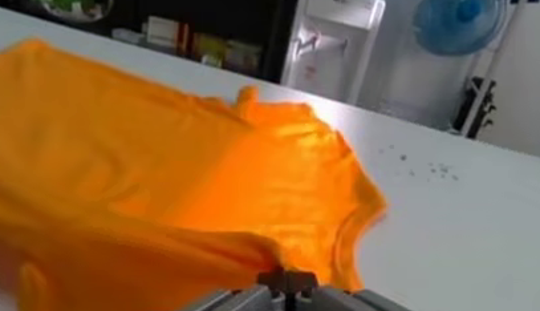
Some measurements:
Question: What is the Euclidean distance between pixel (133, 85) and pixel (80, 120), in centimeters? Number only.
Answer: 12.6

Question: Is the distance from the camera to pixel (402, 106) smaller than the distance from the camera to pixel (301, 41)?
Answer: No.

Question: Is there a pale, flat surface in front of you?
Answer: Yes, there is a pale, flat surface in front of me.

Question: How far apart are the fabric at pixel (100, 178) and pixel (522, 218) in real space, point to point, in centimeters? Number only.
Answer: 46.2

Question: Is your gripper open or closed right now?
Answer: My gripper looks closed, with its fingertips together at the bottom of the view.

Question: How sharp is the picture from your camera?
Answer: Somewhat blurry and soft

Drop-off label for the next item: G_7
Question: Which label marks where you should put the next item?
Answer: G_7

Question: Let me know the depth of the fabric at pixel (100, 178). I need it in centimeters. Number only.
Answer: 39.7

